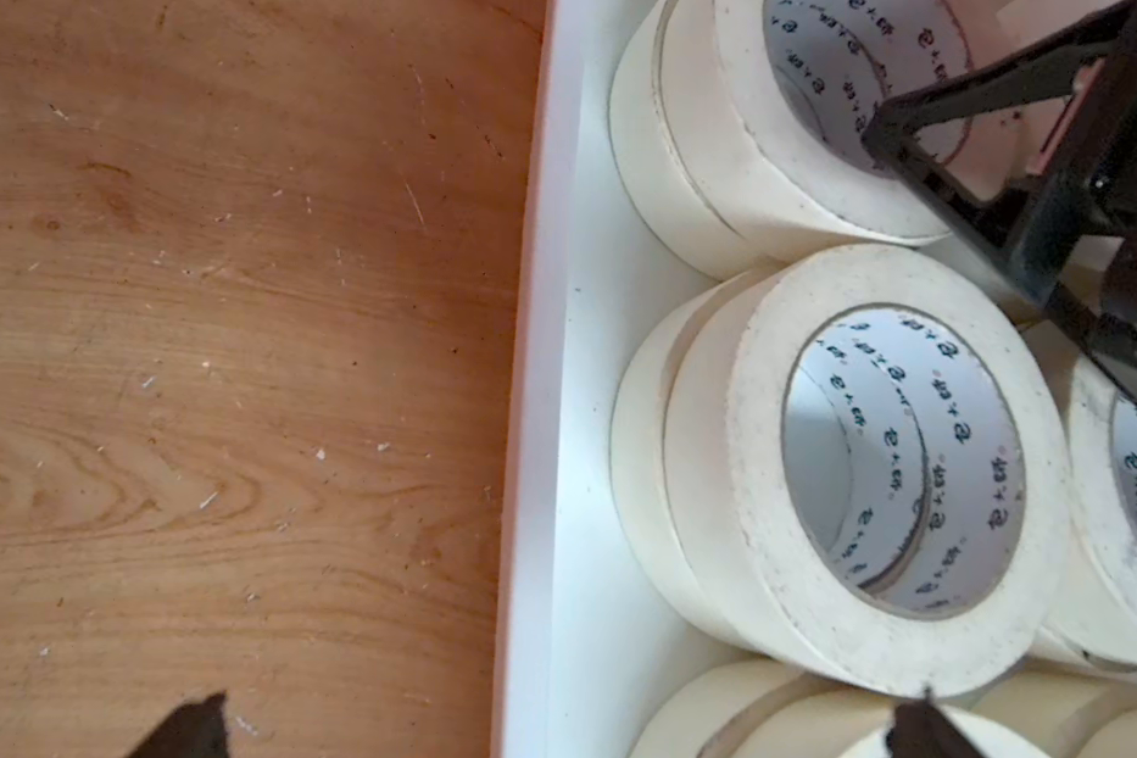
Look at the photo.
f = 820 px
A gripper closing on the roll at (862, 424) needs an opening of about 11.5 centimeters.
